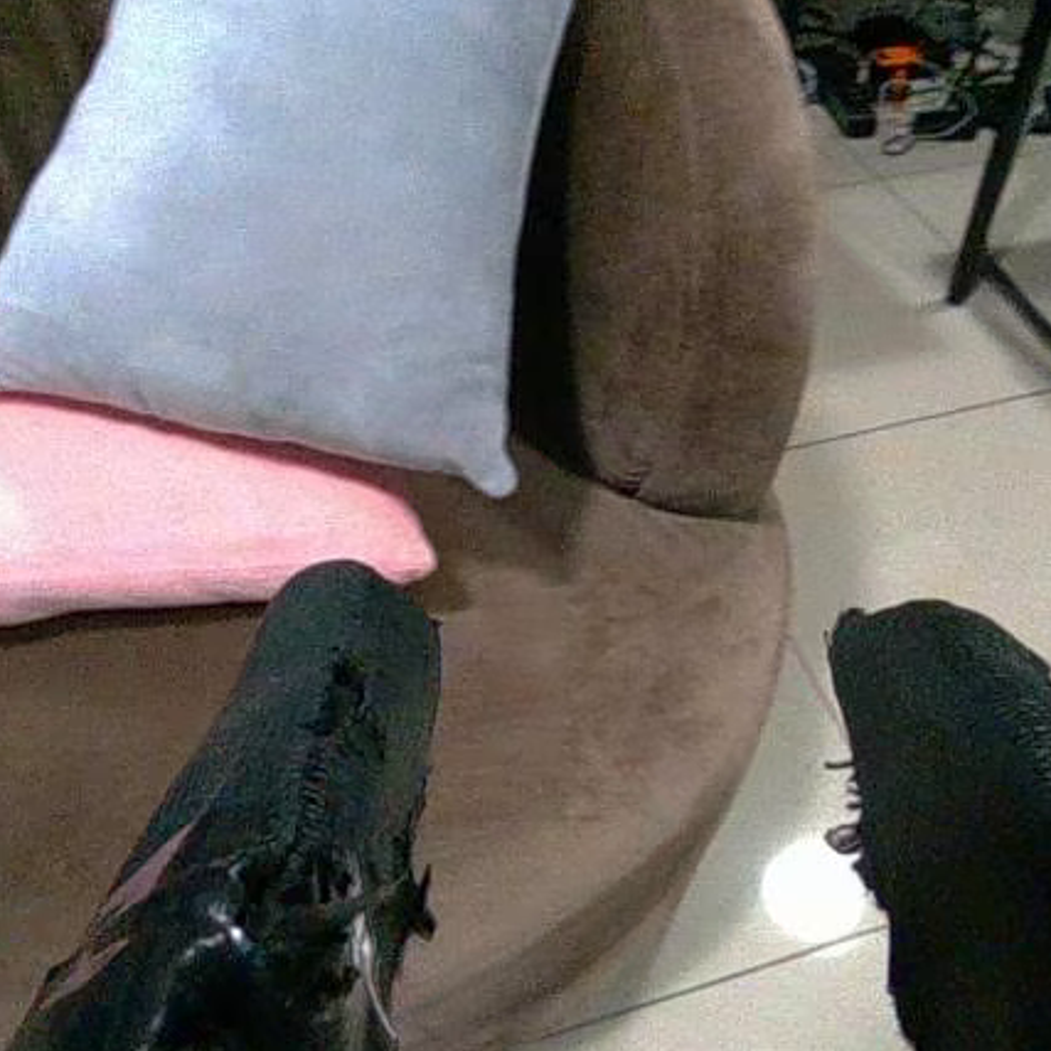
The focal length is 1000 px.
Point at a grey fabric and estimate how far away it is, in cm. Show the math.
Pixel: (262, 242)
Endpoints: (49, 161), (517, 223)
Size in pixels = sqrt((517 - 49)^2 + (223 - 161)^2) = 472 px
Real size: about 23.1 cm
Depth = focal length * real size / size in pixels = 1000 * 23.1 / 472 = 48.9 cm
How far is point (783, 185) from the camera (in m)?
0.54
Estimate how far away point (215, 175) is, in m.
0.46
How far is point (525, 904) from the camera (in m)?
0.51
